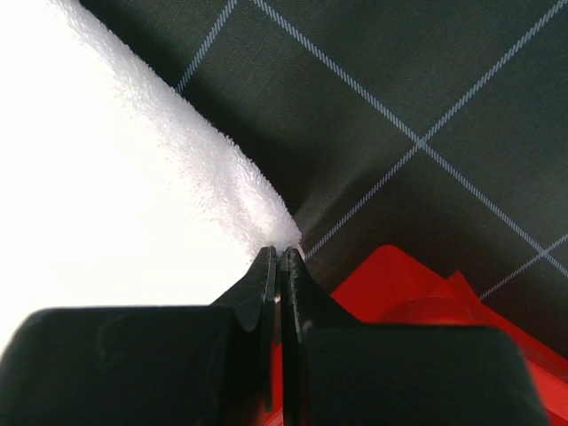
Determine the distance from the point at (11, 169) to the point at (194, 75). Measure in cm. 9.8 cm.
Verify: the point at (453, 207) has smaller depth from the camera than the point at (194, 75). No.
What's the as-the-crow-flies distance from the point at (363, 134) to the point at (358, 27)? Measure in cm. 4.6 cm.
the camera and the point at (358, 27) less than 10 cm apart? No.
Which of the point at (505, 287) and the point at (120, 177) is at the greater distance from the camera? The point at (505, 287).
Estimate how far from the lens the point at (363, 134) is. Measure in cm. 16.6 cm.
